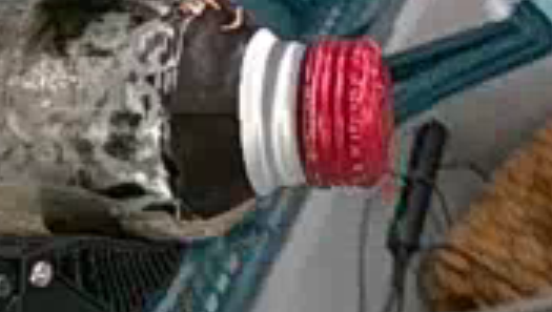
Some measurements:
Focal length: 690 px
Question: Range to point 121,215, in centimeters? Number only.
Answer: 15.3

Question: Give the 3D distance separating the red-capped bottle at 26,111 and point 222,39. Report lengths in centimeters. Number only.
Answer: 4.2

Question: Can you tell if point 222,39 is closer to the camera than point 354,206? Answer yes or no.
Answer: yes

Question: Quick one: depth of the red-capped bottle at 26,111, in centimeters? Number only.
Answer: 14.9

